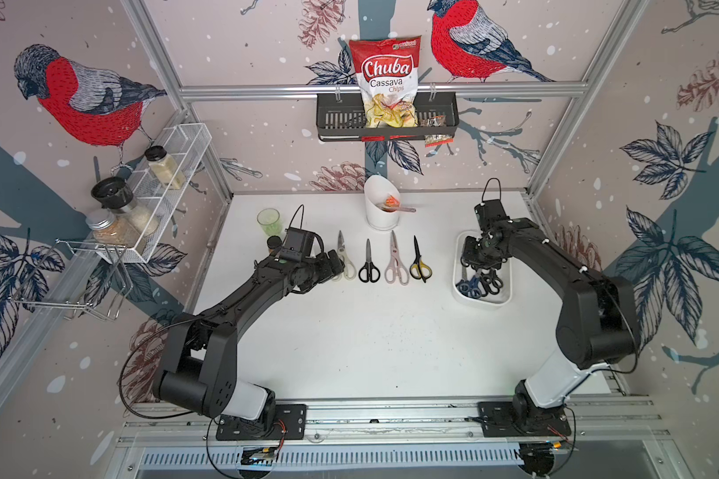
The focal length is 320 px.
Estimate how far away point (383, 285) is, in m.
0.986
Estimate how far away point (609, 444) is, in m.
0.767
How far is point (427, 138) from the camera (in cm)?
91.2
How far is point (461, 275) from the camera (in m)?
0.991
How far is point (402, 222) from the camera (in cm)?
112.9
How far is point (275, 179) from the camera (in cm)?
123.8
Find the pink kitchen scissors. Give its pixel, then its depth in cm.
(397, 273), 100.3 cm
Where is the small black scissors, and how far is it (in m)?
(370, 273), 1.000 m
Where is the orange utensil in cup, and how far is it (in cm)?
(391, 204), 108.6 cm
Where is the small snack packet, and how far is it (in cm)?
(431, 140), 91.0 cm
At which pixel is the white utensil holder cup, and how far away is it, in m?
(383, 200), 1.126 m
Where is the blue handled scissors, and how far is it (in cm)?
(470, 288), 94.8 cm
